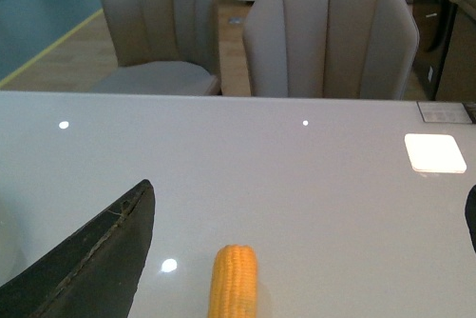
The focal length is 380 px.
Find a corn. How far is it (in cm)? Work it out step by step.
Position in the image: (233, 290)
Opposite edges: (210, 289), (257, 291)
Size in pixels = √((257 − 210)² + (291 − 289)²) = 47 px
Physical size ≈ 5.0 cm
Distance = focal length × physical size ÷ size in pixels = 380 × 5.0 ÷ 47 = 40.4 cm
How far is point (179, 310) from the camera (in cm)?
41.4
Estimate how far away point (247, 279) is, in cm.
39.9
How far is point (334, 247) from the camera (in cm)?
50.2
